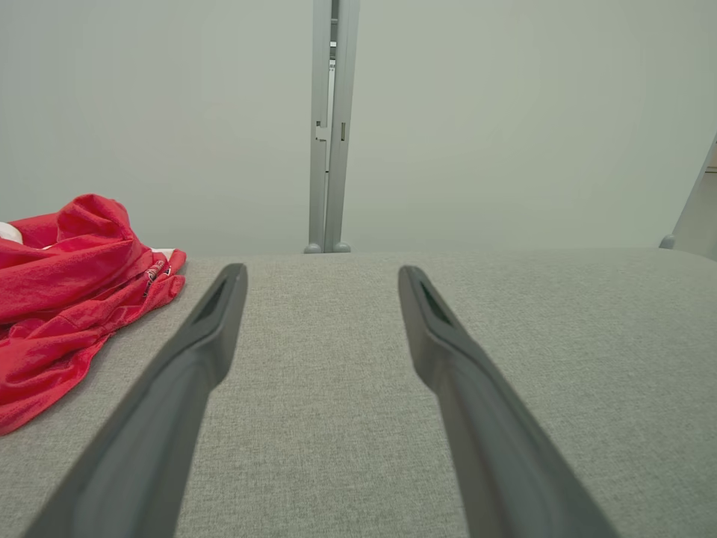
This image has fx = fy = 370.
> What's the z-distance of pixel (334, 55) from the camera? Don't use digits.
Twenty-six inches
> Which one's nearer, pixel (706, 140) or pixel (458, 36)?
Pixel (458, 36)
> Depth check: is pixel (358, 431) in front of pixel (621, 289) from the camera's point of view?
Yes
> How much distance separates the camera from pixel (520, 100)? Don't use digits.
Thirty-one inches
